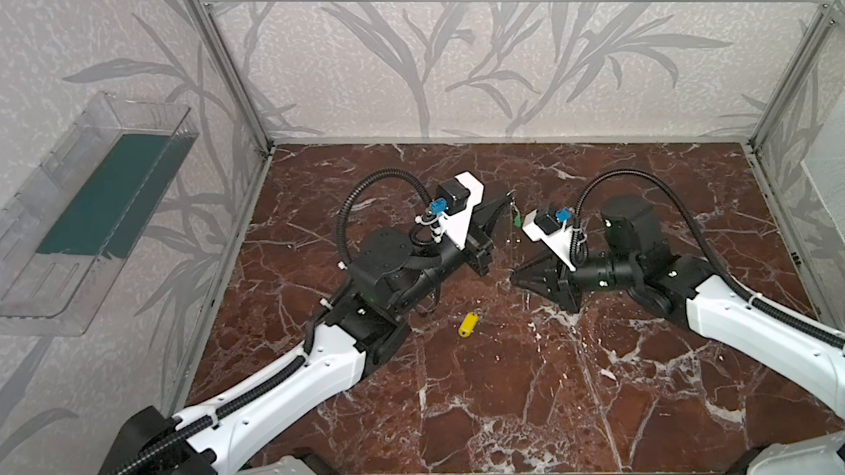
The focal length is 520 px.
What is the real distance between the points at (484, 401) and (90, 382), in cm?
58.3
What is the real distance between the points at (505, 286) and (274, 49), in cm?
67.8
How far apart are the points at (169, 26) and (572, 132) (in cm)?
85.7
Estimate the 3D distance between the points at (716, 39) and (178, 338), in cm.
120.2
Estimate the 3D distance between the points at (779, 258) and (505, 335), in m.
0.58
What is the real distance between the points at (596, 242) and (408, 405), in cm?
42.7
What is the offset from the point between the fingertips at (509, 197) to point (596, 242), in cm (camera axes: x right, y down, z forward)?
11.7, 6.1, 0.0
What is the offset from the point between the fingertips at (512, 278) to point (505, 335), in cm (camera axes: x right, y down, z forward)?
-0.4, 13.2, 16.4
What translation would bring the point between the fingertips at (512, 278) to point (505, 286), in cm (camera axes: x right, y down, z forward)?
-0.3, 5.6, 22.8
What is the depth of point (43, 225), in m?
0.66
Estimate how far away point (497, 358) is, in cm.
90.7
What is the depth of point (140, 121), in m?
0.89
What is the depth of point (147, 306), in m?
0.88
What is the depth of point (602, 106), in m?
1.22
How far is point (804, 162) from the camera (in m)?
0.94
